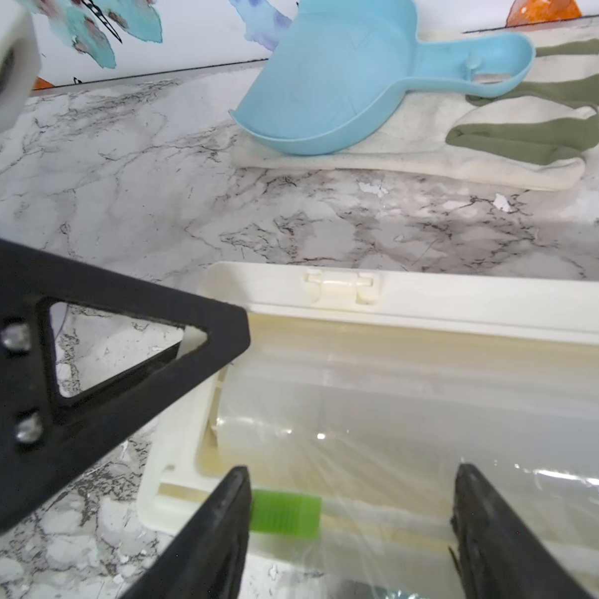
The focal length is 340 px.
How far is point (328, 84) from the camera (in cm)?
26.1
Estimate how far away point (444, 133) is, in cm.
22.7
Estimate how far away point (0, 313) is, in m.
0.073
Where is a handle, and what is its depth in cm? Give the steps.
Pixel: (483, 65)
Opposite edges: (413, 64), (530, 64)
Apparent size = 530 - 413 = 117 px
Actual size ~ 7.0 cm
Distance = focal length * actual size / apparent size = 340 * 7.0 / 117 = 20.3 cm
